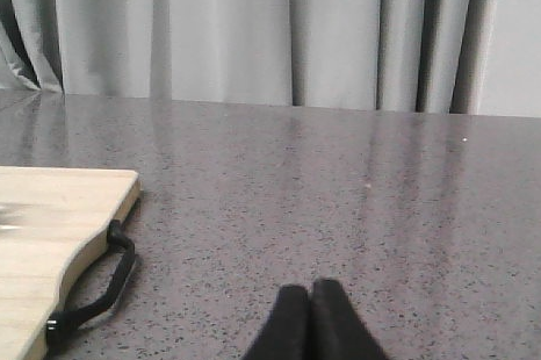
Q: Along the direction of approach, how far does the black handle located at (62,323) lie ahead of the tips in centimetres? Return JSON.
A: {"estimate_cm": 12.2}
Q: In this wrist-cam shot, is the black handle located at (62,323) right of the fingers? Return JSON.
A: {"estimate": false}
